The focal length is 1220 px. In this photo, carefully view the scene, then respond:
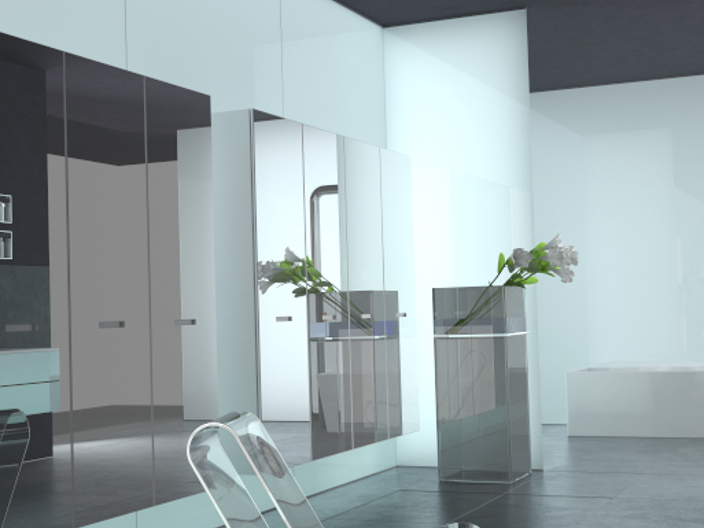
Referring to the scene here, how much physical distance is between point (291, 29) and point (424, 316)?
2.81 meters

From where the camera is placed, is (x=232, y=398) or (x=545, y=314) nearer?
(x=232, y=398)

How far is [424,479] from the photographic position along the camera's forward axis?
31.3ft

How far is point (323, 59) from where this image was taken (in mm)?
9335

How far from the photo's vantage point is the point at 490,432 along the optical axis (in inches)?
364

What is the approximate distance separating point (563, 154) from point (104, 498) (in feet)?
29.7

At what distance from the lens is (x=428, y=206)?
1032 cm

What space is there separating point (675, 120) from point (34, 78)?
933 centimetres

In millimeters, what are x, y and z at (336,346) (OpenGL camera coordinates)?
(-105, -565, -8355)

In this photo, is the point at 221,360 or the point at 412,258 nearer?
the point at 221,360

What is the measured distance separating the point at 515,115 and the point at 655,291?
4121 mm

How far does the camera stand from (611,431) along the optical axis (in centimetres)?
1231

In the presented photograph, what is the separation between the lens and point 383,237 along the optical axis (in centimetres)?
924

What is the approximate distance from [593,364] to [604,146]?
2.42 meters

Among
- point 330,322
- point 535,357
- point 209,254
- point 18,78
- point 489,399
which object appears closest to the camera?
point 18,78

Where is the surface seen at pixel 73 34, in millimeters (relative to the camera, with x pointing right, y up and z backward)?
(-1469, 1209, -6370)

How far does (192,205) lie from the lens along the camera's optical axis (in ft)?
21.8

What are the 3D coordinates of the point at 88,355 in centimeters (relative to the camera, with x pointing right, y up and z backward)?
(-124, -43, -570)

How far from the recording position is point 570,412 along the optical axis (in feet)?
40.9

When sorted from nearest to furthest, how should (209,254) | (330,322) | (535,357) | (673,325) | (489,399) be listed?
(209,254)
(330,322)
(489,399)
(535,357)
(673,325)

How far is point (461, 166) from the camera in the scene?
1022 centimetres

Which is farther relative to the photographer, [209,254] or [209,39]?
[209,39]

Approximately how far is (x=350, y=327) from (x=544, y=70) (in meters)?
5.23
